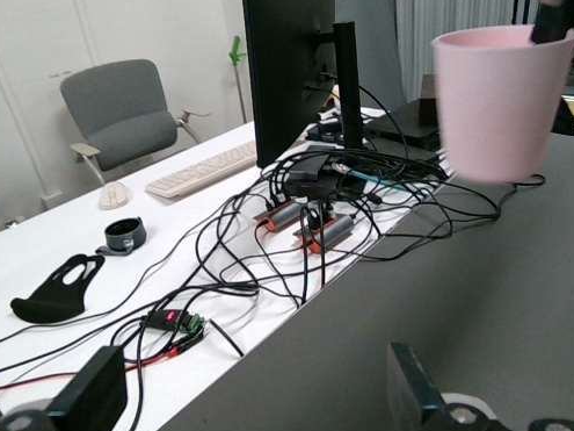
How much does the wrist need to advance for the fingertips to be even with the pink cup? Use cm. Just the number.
24.8

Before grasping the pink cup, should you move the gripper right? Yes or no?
Yes

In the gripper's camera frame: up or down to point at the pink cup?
up

